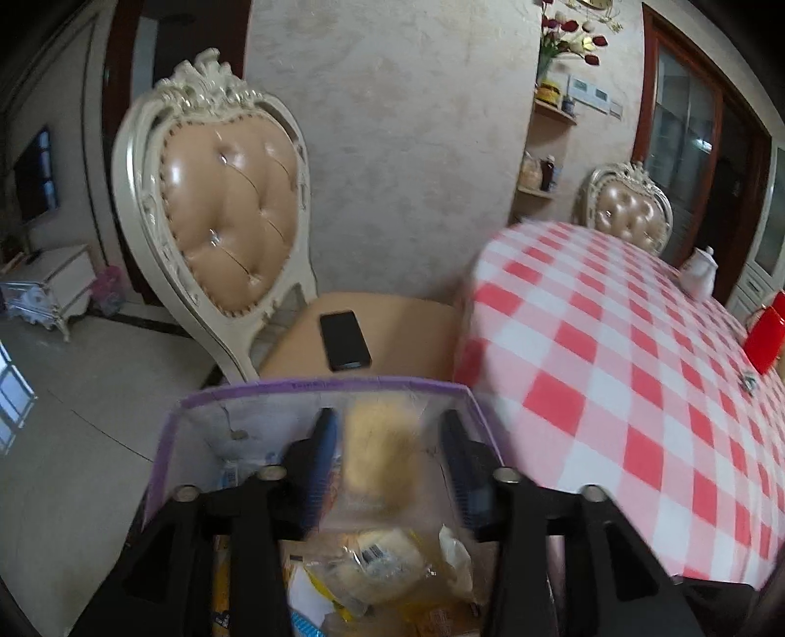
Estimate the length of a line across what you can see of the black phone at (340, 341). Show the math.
True size: about 8.1 cm
Opposite edges: (323, 346), (363, 336)
Size in the image = sqrt((363 - 323)^2 + (346 - 336)^2) = 41 px
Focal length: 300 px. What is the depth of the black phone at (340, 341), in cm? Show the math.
Distance from the camera = focal length * true size / size in the image = 300 * 8.1 / 41 = 59.3 cm
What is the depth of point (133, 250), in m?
0.250
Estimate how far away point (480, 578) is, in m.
0.181
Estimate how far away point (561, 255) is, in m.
0.505
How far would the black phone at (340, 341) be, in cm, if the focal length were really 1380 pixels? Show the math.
Distance from the camera = focal length * true size / size in the image = 1380 * 8.1 / 41 = 272.6 cm
